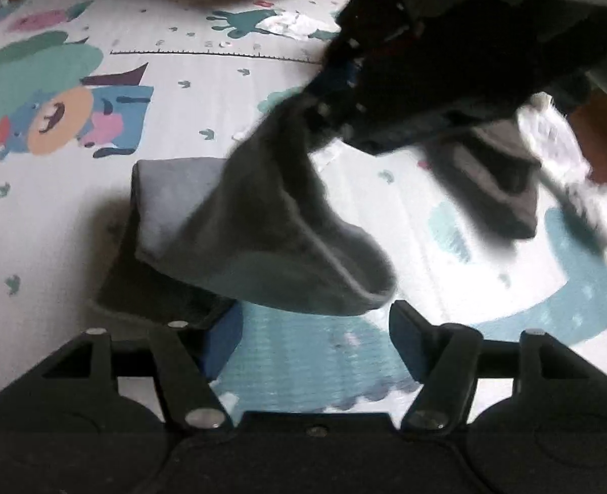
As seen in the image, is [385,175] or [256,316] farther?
[385,175]

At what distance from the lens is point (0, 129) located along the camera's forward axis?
1.405 ft

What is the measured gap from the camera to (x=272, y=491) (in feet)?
0.154

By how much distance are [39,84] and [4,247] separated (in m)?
0.363

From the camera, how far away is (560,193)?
1.963ft

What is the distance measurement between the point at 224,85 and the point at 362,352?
473 mm

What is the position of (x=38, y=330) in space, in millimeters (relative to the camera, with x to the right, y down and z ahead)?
(-259, 86, 293)

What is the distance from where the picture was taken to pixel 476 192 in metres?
0.512

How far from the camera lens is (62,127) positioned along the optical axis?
45.4 cm

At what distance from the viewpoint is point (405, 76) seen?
12.2cm

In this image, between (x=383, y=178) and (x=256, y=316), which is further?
(x=383, y=178)

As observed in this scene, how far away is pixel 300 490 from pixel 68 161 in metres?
0.508

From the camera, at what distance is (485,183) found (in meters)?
0.509

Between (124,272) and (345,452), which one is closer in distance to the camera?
(345,452)

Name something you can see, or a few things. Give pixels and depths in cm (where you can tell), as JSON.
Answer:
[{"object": "cartoon play mat", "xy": [63, 249], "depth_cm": 35.1}, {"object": "grey garment", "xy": [265, 223]}]

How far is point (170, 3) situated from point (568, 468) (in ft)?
3.489

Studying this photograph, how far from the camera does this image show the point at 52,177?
1.312 ft

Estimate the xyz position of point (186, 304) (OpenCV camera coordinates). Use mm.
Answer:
(-112, 55, 343)
